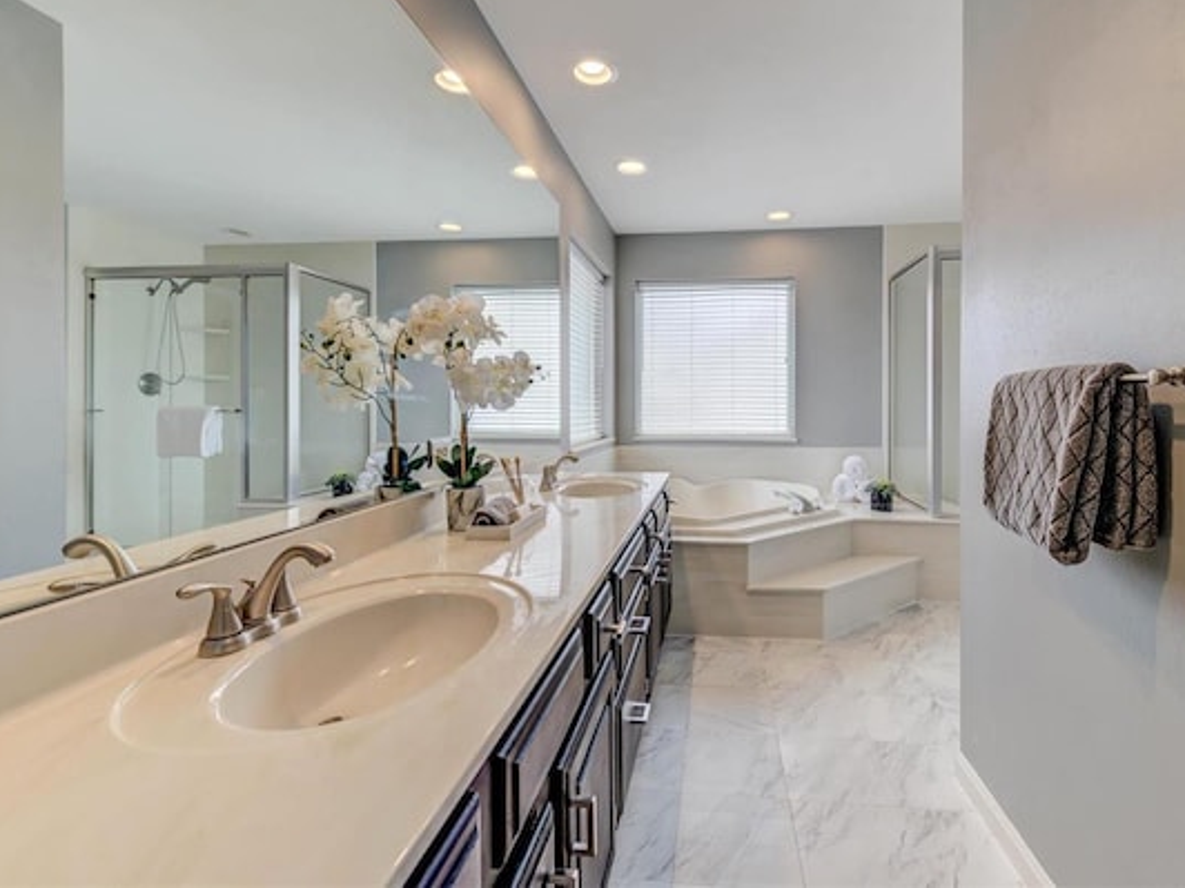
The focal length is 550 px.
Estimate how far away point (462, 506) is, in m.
1.569
